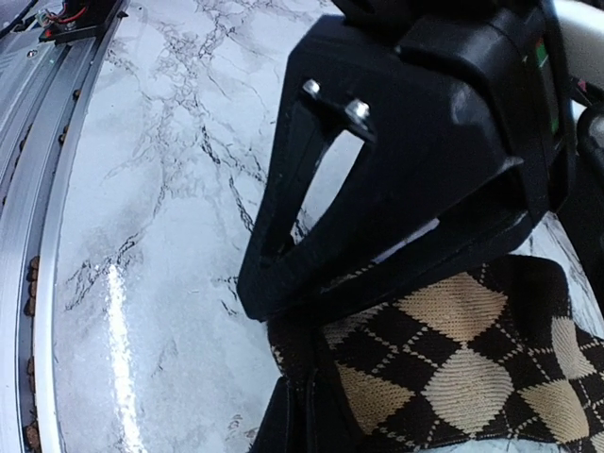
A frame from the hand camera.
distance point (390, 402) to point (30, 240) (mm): 162
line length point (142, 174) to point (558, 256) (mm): 248
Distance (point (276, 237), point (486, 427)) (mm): 109
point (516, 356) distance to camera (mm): 112
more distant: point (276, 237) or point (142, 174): point (142, 174)
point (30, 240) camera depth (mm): 113
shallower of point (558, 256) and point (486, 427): point (486, 427)
